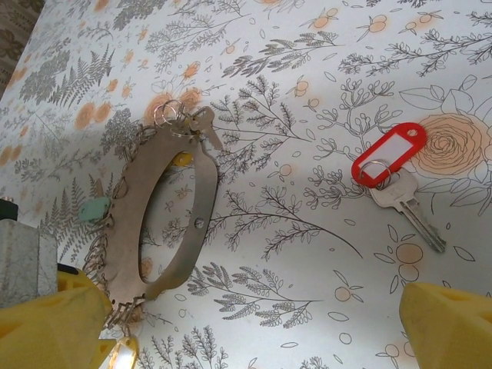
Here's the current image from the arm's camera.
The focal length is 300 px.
If every pixel's y were replaced by height minus y, which side would the red-headed key seen at [405, 138] land on, left or right?
right
Would a gripper starting at the left edge of the image have less or more risk of hitting the red-headed key seen at [405, 138] than one at the right edge?
less
Would moving the bare metal key seen at [398, 195] rightward in the camera view bring it horizontally closer to the teal-headed key seen at [93, 211]?
no
Suppose the bare metal key seen at [398, 195] gets towed away from the teal-headed key seen at [93, 211]. Which side of the bare metal key seen at [398, 195] is at the back, left or right?
left
